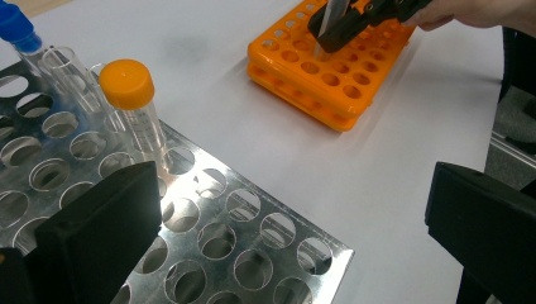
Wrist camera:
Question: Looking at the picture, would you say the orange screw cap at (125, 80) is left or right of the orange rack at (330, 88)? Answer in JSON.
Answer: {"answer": "left"}

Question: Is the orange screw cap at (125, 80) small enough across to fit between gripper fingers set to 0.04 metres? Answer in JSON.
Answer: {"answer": true}

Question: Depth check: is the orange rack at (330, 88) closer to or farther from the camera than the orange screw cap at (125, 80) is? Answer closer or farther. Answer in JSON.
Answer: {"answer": "farther"}

